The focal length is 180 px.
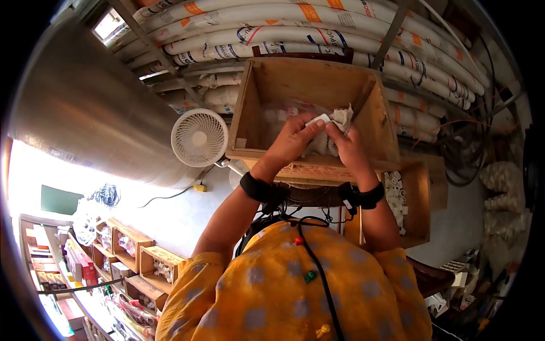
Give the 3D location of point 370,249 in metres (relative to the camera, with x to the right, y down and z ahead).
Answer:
(0.211, 0.173, 0.303)

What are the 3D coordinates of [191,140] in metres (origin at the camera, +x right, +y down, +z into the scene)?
(-0.304, -0.106, 0.606)

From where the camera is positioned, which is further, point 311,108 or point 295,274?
point 311,108

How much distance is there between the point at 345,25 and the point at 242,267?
770 millimetres

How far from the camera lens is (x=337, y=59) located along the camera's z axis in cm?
56.7

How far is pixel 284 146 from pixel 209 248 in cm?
22.8

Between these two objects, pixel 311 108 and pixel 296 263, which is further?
pixel 311 108

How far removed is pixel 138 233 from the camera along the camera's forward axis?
1249 millimetres

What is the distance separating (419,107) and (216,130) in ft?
4.861

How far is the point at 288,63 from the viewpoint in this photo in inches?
16.61

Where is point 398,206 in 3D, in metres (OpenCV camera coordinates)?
(0.676, 0.201, 0.733)

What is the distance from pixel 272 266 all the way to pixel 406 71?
964 millimetres

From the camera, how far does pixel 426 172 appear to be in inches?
23.91

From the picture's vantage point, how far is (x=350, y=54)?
21.06 inches

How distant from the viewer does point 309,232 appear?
327 mm

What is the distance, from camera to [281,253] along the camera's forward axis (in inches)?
9.86

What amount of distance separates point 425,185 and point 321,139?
73.6cm

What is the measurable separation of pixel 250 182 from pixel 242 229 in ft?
0.313

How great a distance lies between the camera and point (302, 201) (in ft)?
2.746

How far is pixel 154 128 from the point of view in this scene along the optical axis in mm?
770
